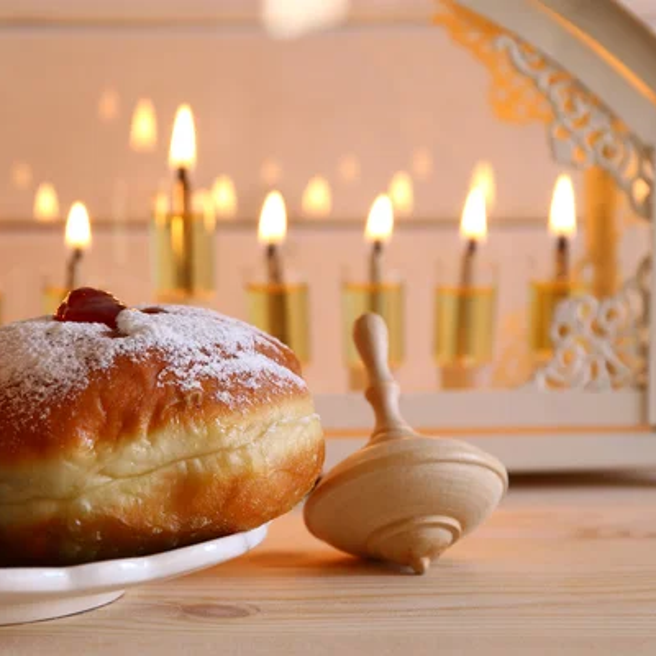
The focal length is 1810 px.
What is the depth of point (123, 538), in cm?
37.6
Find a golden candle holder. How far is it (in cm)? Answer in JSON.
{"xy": [464, 328], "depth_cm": 56.3}
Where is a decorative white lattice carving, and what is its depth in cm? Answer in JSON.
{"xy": [584, 125], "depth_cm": 53.1}
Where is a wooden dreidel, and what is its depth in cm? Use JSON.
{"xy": [402, 481], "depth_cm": 40.8}
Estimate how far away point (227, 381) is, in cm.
38.4
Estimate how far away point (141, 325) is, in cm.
39.5
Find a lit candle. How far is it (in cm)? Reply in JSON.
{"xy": [184, 192], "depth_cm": 56.0}
